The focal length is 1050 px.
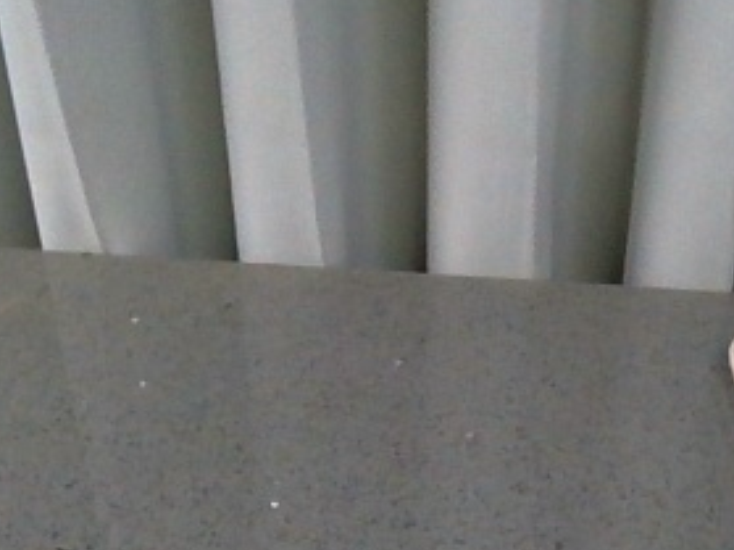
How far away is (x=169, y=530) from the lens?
474 mm

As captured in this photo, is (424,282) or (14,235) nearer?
(424,282)

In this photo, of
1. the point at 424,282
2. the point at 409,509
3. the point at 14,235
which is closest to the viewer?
the point at 409,509

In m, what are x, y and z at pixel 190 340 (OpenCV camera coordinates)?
(-0.105, 0.040, 0.636)

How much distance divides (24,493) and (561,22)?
397 mm

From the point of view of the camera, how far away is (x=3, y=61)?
70.2 centimetres

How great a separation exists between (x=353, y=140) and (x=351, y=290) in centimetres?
9.8

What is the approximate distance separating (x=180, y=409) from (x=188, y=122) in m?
0.235

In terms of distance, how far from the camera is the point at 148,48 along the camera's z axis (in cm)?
69.7

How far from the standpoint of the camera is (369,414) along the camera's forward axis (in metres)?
0.558

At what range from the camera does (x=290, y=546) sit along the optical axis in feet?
1.515

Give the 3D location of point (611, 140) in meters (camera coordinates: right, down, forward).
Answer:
(0.158, -0.085, 0.679)

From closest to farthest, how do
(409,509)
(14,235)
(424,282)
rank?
(409,509) → (424,282) → (14,235)

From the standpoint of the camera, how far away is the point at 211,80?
0.703 m

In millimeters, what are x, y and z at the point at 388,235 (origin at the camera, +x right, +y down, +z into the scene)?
(15, -26, 742)

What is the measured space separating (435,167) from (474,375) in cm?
15.5

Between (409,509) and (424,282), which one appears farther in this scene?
(424,282)

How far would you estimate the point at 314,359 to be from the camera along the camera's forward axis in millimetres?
613

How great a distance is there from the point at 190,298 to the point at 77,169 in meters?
0.111

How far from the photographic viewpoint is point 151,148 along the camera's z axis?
72.8 cm

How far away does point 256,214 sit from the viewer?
714 millimetres

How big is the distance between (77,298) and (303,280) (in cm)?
14.7
